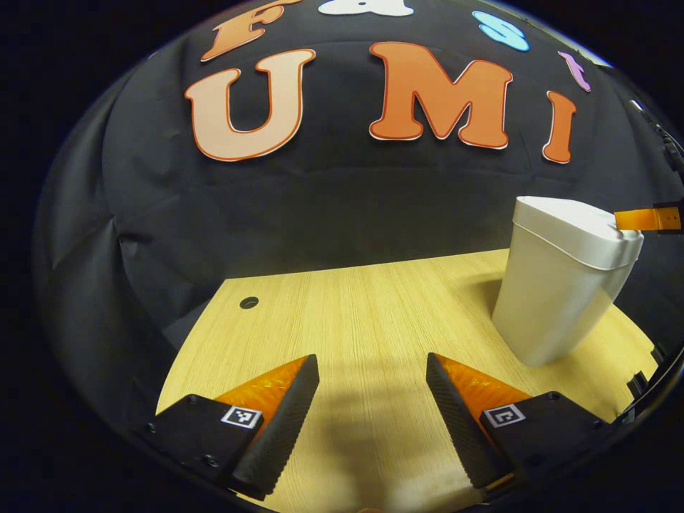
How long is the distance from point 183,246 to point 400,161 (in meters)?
0.604

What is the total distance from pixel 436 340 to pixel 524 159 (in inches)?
22.19

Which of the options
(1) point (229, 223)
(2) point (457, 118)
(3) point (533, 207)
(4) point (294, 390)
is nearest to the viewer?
(4) point (294, 390)

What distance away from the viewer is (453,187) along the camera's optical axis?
470mm

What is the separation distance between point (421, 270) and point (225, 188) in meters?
0.535

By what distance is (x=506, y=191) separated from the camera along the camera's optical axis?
0.467 m

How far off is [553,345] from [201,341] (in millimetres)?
686

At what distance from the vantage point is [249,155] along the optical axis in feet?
1.349

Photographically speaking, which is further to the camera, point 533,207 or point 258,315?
point 258,315

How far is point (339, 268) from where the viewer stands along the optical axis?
606 millimetres

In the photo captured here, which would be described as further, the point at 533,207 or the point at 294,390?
the point at 533,207

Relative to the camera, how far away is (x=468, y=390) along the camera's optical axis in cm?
8.3

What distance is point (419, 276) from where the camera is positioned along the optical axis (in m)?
0.542

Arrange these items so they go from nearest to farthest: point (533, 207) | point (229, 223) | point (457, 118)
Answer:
point (533, 207) < point (457, 118) < point (229, 223)

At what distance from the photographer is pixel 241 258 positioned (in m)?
0.569

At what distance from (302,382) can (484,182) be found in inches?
23.18

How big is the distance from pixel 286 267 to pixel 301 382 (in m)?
0.501

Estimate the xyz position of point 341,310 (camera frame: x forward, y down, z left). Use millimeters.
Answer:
(476, 130, 3)

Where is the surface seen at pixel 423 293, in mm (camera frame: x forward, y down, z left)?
(492, 96, -186)

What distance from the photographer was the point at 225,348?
0.399 m

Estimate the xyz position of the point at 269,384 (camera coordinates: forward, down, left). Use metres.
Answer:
(0.102, 0.078, 0.042)

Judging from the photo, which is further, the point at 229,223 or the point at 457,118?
the point at 229,223

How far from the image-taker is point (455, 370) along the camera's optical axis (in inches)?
4.16
